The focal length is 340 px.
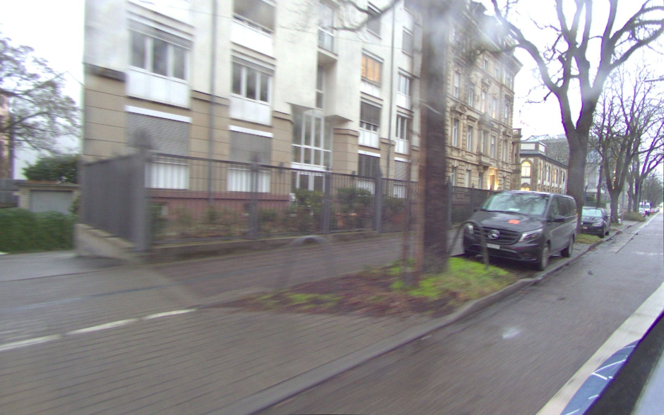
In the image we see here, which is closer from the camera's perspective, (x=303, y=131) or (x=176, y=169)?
(x=176, y=169)

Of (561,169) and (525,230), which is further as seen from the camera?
(561,169)

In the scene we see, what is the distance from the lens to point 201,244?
23.4 feet

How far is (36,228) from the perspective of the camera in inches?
576

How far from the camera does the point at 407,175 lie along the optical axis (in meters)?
5.29

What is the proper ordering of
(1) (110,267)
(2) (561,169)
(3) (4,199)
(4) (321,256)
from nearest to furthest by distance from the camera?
(1) (110,267)
(4) (321,256)
(3) (4,199)
(2) (561,169)

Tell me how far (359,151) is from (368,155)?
968 millimetres

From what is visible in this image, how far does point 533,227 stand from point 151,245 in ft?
28.0

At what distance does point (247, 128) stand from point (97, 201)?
687 centimetres

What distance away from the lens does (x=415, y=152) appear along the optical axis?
5291mm

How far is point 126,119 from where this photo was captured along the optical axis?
37.2 feet

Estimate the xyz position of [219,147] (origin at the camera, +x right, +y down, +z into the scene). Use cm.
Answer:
(-434, -216, 1371)

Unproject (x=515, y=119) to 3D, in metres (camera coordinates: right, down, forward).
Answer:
(21.20, -9.10, 38.71)

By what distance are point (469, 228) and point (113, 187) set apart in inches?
340

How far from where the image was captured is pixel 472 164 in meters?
31.3

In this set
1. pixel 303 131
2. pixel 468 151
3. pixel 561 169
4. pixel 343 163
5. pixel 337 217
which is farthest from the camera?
pixel 561 169

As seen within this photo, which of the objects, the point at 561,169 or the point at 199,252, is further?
the point at 561,169

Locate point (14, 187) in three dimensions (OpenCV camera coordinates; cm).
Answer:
(-1966, -99, 2158)

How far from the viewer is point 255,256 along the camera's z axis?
7376mm

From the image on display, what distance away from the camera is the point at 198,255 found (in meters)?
7.12

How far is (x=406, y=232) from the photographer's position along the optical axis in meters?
5.35

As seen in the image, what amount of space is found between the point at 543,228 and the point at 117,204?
9.67 m

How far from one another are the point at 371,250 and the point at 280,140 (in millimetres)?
8887
